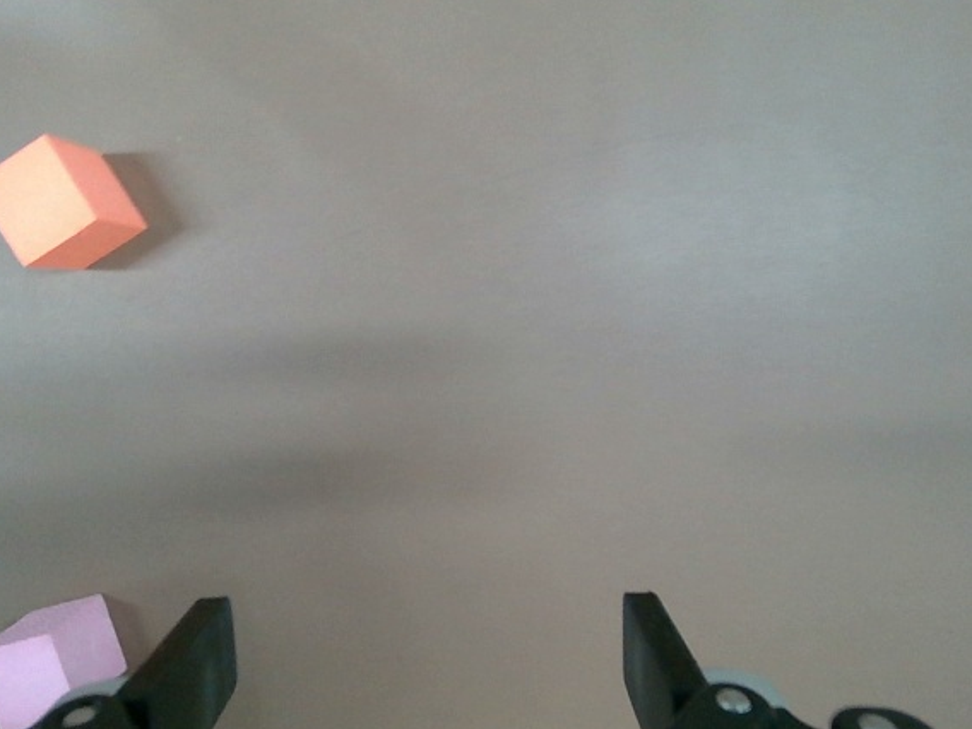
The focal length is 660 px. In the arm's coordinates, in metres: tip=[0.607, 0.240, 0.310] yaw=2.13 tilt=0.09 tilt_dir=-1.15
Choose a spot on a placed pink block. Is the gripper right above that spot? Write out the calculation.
Placed pink block: pixel (62, 649)
Going straight down, the gripper lands at: (493, 401)
Offset right in the image: about -0.294 m
Offset up in the image: about -0.163 m
Image right, in the arm's axes = (cos(yaw), sin(yaw)) = (cos(2.13), sin(2.13)) = (-0.531, 0.848)
Image up, in the arm's axes = (-sin(yaw), cos(yaw)) = (-0.848, -0.531)
Move = offset right * image right + offset up * image up = -0.294 * (-0.531, 0.848) + (-0.163) * (-0.848, -0.531) = (0.294, -0.163) m
Goal = tip + move = (0.607, 0.240) + (0.294, -0.163) = (0.901, 0.077) m
Length of the move = sqrt(0.294^2 + (-0.163)^2) = 0.336 m
Lined up (within 0.02 m)? 0.336 >= 0.02, so no
